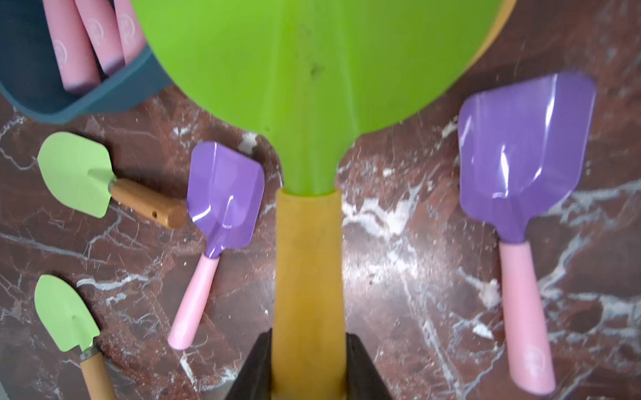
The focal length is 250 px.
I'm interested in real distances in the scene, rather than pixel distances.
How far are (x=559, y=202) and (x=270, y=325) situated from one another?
261mm

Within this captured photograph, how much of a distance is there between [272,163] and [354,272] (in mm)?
116

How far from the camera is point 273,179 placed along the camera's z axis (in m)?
0.220

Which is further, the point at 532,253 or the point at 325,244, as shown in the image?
the point at 532,253

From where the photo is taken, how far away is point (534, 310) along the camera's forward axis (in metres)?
0.187

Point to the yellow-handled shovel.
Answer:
[308,159]

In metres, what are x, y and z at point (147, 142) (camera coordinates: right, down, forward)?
(-0.167, -0.052, 0.233)

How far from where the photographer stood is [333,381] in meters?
0.070

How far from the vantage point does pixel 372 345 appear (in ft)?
0.801

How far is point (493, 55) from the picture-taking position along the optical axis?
174 millimetres

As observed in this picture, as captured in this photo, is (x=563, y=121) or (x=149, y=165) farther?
(x=149, y=165)

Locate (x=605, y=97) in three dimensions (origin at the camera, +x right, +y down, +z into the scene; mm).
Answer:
(179, -61, 170)

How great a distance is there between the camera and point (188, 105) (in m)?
0.217

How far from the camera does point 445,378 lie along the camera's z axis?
0.239 m

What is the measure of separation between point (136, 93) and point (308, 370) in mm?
216

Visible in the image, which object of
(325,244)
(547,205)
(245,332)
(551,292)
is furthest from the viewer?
(245,332)

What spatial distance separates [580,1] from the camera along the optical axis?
0.161 meters
